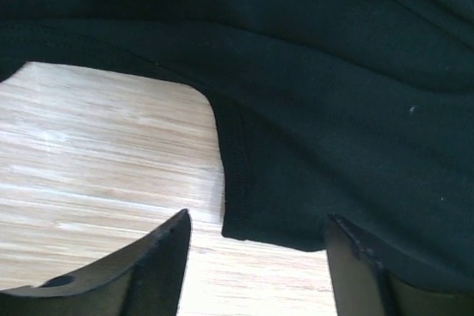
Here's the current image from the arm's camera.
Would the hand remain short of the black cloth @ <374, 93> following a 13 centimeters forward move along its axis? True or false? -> false
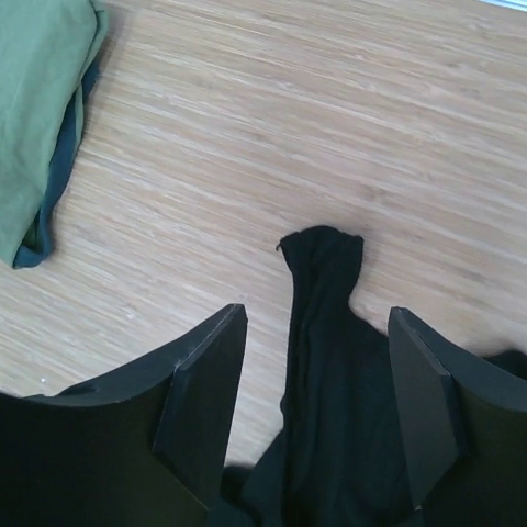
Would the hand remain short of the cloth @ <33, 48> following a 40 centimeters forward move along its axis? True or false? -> false
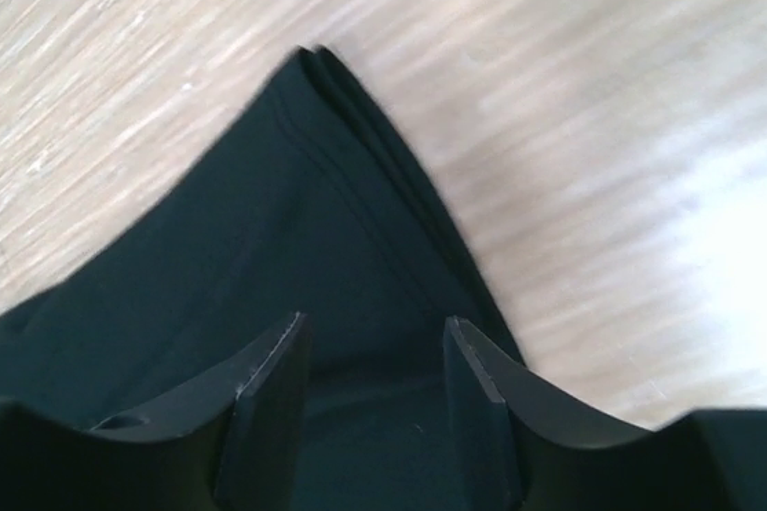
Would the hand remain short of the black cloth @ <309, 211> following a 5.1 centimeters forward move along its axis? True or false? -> true
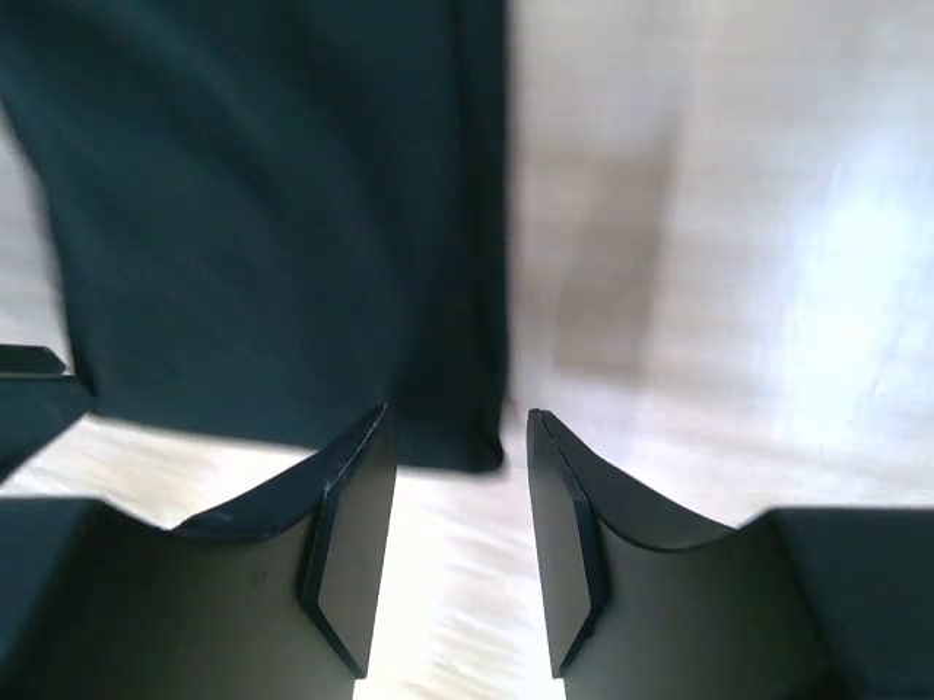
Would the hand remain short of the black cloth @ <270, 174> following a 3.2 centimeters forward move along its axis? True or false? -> true
